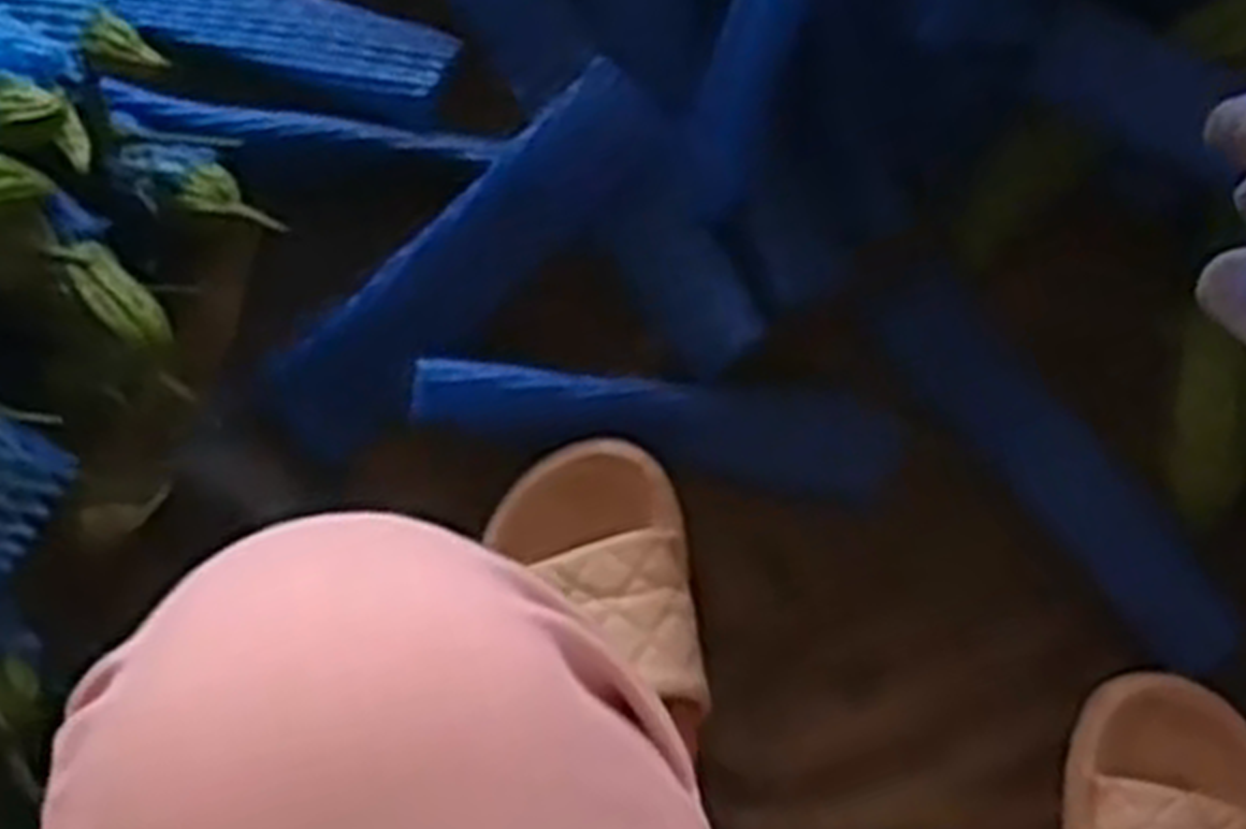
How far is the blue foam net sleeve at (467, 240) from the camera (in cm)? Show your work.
Edge pixels: (286, 433), (650, 100)
Actual span: about 23.5 cm
Span in the image = sqrt((650 - 286)^2 + (433 - 100)^2) = 493 px
Focal length: about 1520 px
Distance from the camera = focal length * actual span / span in the image = 1520 * 23.5 / 493 = 72.5 cm
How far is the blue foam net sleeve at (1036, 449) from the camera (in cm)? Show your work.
Edge pixels: (888, 289), (1230, 664)
Actual span: about 24.7 cm
Span in the image = sqrt((1230 - 888)^2 + (664 - 289)^2) = 508 px
Distance from the camera = focal length * actual span / span in the image = 1520 * 24.7 / 508 = 73.9 cm
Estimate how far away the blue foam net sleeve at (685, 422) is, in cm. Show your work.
Edge pixels: (410, 382), (899, 456)
Actual span: about 23.9 cm
Span in the image = sqrt((899 - 410)^2 + (456 - 382)^2) = 495 px
Distance from the camera = focal length * actual span / span in the image = 1520 * 23.9 / 495 = 73.4 cm
